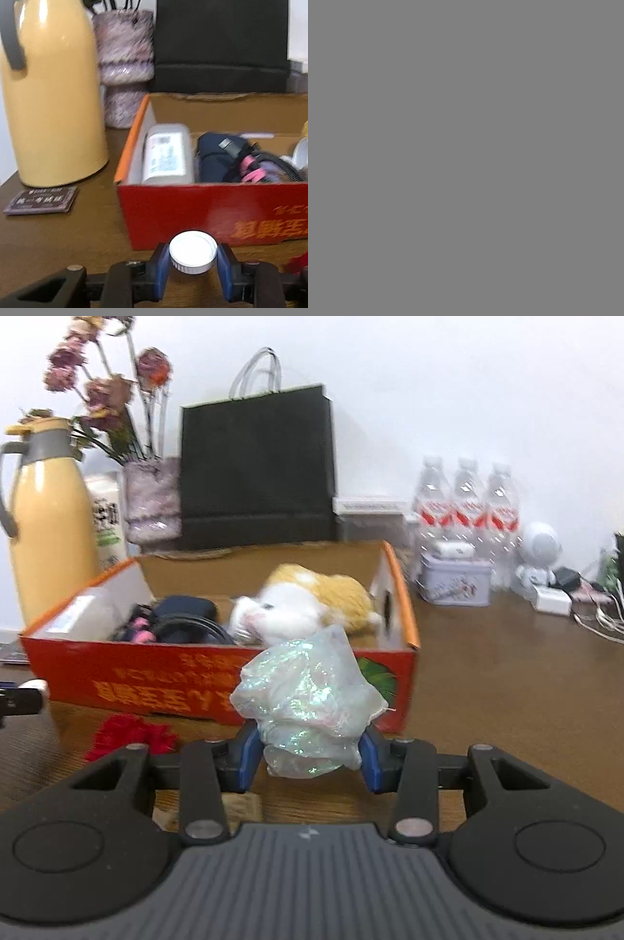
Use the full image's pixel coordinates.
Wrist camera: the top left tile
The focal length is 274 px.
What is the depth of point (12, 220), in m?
0.264
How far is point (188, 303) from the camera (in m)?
0.182
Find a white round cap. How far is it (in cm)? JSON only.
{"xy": [193, 252], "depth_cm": 15.8}
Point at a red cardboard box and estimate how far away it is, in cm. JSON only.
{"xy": [270, 214], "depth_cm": 20.8}
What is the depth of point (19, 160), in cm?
31.3
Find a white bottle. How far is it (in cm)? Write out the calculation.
Location: (166, 155)
Edges: (142, 154), (194, 154)
Size in the image = 194 - 142 = 52 px
Actual size: about 4.5 cm
Distance from the camera = focal length * actual size / size in the image = 274 * 4.5 / 52 = 23.7 cm
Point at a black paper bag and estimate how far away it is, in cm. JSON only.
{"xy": [222, 29], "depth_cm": 44.6}
